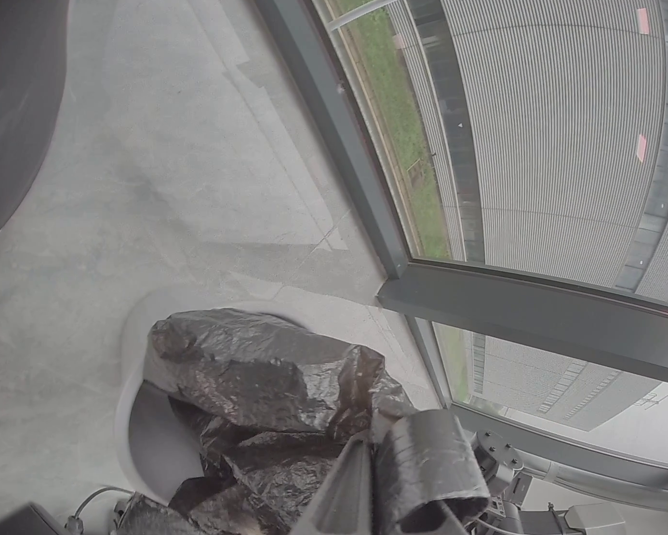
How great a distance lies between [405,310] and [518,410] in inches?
48.34

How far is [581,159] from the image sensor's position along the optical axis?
298 millimetres

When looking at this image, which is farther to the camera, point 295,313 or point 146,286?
point 295,313

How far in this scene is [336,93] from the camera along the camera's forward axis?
1.549 ft

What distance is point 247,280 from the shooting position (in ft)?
1.464

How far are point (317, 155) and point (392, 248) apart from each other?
0.316 meters

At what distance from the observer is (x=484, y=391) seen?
115.2 cm

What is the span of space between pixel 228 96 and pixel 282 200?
0.685 ft

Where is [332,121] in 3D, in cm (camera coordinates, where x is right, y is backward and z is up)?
(-0.9, -48.3, 29.6)

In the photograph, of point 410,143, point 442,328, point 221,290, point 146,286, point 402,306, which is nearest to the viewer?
point 146,286

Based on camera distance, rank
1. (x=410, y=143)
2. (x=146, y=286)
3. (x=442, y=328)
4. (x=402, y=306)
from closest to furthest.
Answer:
(x=146, y=286)
(x=410, y=143)
(x=402, y=306)
(x=442, y=328)

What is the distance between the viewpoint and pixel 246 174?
0.422 meters

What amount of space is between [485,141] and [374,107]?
9.34 inches

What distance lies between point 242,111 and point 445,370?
1429 millimetres

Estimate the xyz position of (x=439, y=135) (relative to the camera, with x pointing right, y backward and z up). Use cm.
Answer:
(20.3, -45.5, 27.4)

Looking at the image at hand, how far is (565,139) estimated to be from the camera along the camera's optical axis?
0.300 m

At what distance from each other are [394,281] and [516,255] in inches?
14.04

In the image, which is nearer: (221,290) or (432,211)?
(221,290)

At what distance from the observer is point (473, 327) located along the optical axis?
1.822 ft

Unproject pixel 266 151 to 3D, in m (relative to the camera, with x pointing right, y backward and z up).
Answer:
(-0.125, -0.443, 0.212)

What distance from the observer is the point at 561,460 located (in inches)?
35.62

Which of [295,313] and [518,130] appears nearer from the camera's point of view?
[518,130]

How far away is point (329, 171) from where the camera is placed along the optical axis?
554mm
